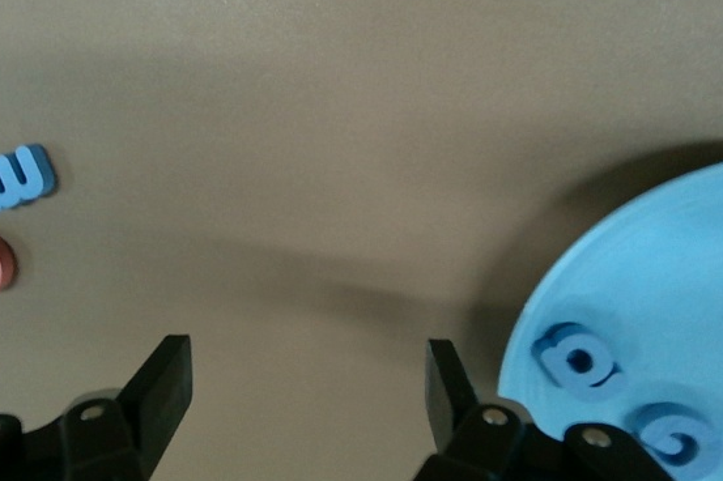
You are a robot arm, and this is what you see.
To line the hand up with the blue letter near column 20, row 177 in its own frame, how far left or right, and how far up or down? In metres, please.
left by 0.141m / up by 0.057m
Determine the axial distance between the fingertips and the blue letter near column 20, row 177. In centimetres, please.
7.8cm
